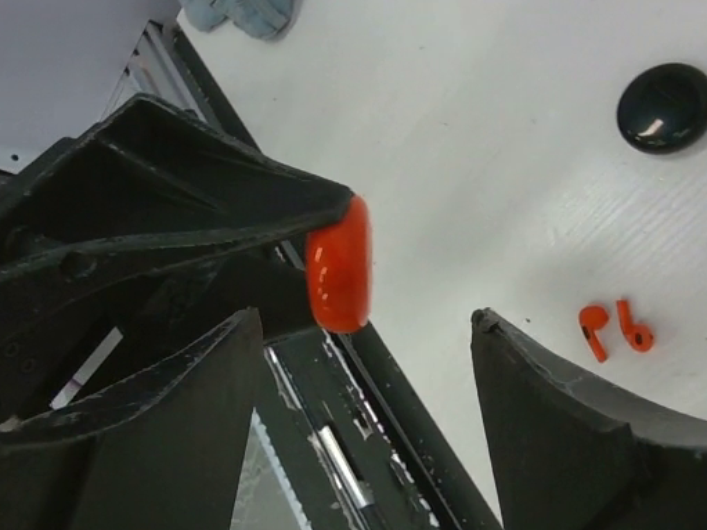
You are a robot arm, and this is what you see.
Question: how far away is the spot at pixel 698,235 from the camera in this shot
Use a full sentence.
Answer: The scene depth at the spot at pixel 698,235 is 0.280 m.

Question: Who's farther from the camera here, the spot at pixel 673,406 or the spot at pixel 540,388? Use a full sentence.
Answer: Looking at the spot at pixel 673,406 and the spot at pixel 540,388, the one further back is the spot at pixel 673,406.

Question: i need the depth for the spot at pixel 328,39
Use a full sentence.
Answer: Relative to the camera, the spot at pixel 328,39 sits at a depth of 0.479 m.

